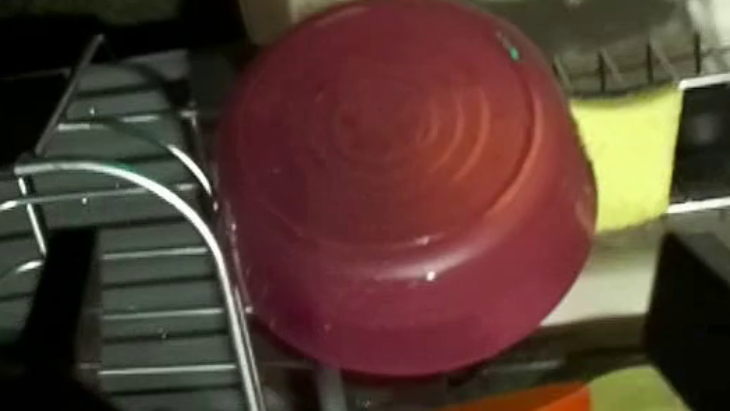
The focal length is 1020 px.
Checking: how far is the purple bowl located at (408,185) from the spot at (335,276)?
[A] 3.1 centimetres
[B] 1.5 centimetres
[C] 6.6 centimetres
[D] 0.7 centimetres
A
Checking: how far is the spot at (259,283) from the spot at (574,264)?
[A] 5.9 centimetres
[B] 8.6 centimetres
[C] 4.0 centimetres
B
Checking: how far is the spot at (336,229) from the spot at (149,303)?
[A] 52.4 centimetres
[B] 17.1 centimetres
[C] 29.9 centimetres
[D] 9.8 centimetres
B
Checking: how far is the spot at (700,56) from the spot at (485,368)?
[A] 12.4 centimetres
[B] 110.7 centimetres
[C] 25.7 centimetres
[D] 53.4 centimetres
C
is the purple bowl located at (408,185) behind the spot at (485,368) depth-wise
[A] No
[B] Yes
A
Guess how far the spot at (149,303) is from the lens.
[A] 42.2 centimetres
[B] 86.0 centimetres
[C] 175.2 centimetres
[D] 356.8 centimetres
A
